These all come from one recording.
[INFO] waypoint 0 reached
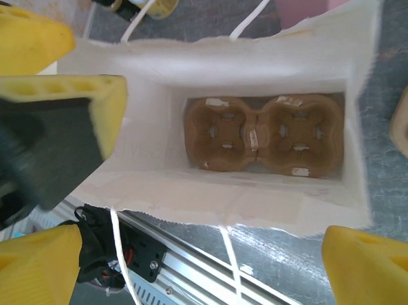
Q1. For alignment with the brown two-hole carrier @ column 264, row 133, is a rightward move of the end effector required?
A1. Yes.

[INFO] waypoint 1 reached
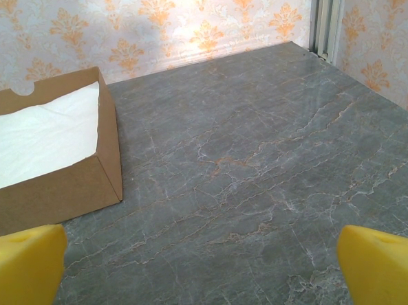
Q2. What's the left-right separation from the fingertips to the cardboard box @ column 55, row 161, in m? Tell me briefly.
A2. For the cardboard box @ column 55, row 161: 0.141 m left.

